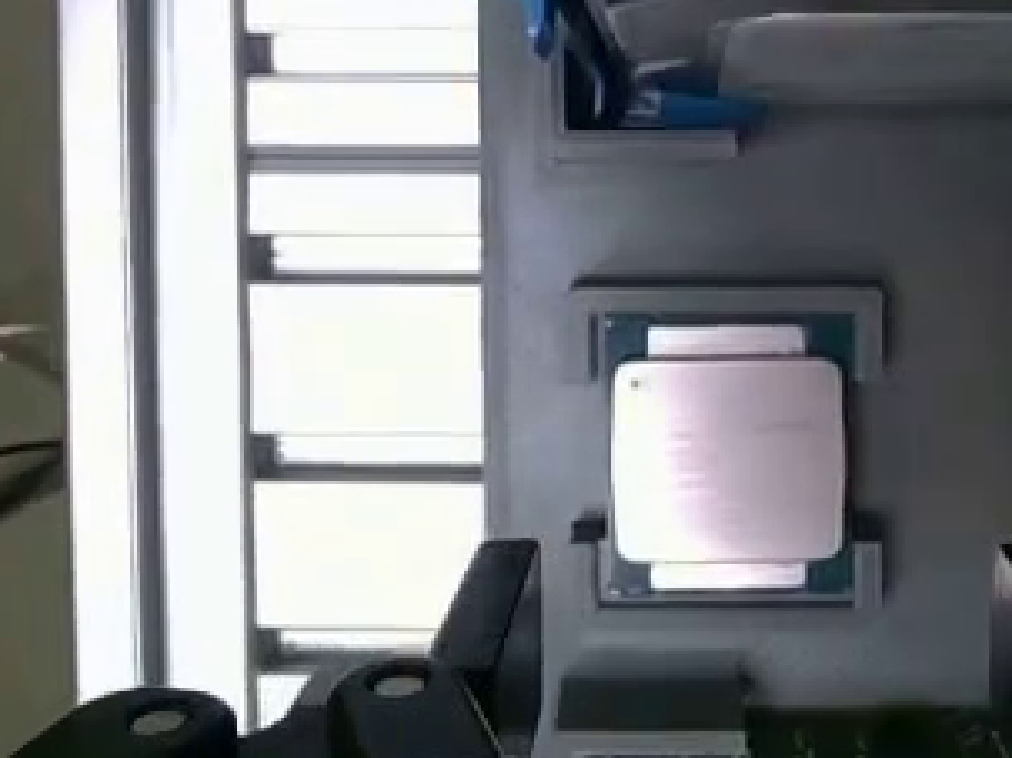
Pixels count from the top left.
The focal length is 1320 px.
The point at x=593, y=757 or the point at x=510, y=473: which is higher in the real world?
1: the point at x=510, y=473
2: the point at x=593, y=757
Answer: 2
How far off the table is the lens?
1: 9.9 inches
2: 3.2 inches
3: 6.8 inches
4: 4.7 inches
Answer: 1
